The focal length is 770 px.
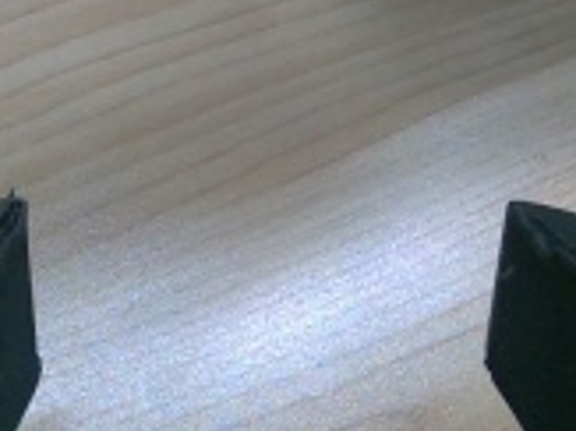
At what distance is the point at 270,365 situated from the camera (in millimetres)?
141

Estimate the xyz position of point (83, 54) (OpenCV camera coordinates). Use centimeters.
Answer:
(-4.6, -3.6, 16.9)

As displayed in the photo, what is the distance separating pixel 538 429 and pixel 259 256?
70 mm

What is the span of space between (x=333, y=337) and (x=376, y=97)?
0.063 m

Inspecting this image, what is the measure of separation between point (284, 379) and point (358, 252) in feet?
0.107

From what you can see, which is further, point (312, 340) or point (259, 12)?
point (259, 12)

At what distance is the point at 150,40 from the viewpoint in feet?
0.577

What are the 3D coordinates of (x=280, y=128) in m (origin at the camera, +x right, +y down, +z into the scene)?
(-0.002, -0.019, 0.171)

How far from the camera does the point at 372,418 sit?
0.140 m

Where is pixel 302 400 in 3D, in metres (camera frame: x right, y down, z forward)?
(0.002, 0.034, 0.139)

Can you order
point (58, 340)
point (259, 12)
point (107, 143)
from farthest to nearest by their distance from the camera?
point (259, 12) > point (107, 143) > point (58, 340)

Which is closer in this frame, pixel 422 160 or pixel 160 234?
pixel 160 234

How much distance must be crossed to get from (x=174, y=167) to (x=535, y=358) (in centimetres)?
8.7

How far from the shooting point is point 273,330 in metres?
0.145

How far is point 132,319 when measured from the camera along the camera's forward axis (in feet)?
0.457

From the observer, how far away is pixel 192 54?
177mm

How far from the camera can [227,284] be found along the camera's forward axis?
0.148 metres

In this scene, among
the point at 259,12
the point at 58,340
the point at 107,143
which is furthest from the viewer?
the point at 259,12

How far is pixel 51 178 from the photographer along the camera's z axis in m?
0.151

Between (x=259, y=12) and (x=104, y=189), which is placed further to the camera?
(x=259, y=12)

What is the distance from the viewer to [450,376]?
149 millimetres

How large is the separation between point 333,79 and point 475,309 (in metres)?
0.062

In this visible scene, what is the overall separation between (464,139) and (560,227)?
8.7cm
